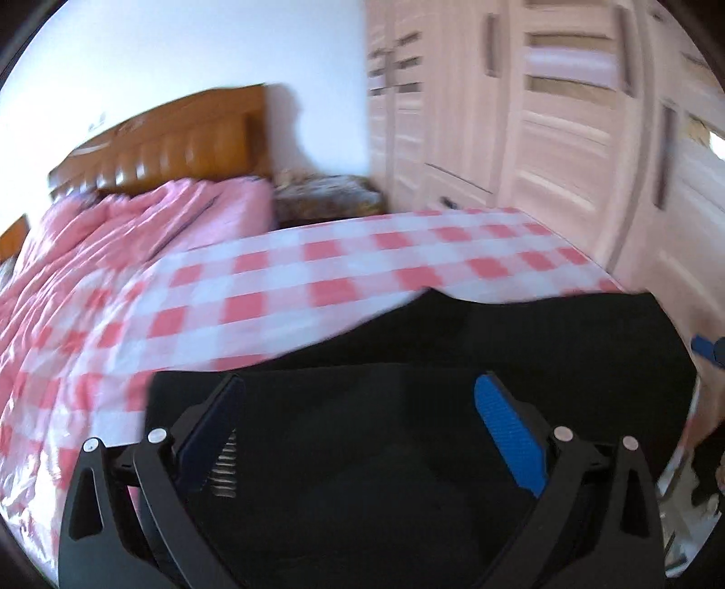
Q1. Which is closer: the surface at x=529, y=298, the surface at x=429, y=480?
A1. the surface at x=429, y=480

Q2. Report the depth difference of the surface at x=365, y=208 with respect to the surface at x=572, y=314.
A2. approx. 1.126 m

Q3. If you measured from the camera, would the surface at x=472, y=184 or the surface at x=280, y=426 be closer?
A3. the surface at x=280, y=426

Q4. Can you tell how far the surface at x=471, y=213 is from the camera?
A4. approx. 0.537 m

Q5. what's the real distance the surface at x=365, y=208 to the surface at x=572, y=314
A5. approx. 1.247 m

